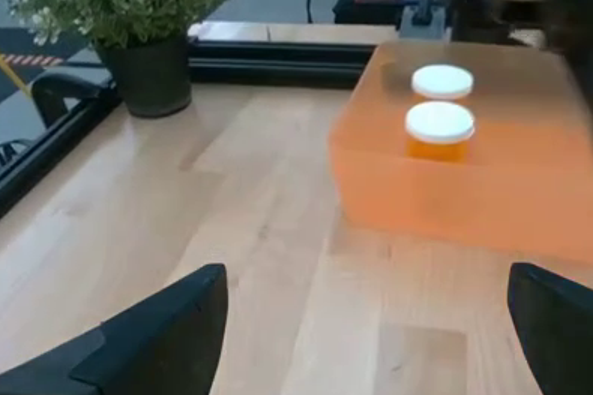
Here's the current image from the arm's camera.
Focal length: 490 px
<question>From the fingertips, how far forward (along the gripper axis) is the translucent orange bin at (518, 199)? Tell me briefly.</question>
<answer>The translucent orange bin at (518, 199): 17.2 cm.</answer>
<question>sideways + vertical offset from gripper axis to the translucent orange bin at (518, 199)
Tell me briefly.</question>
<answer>Shift 10.2 cm right and 4.0 cm down.</answer>
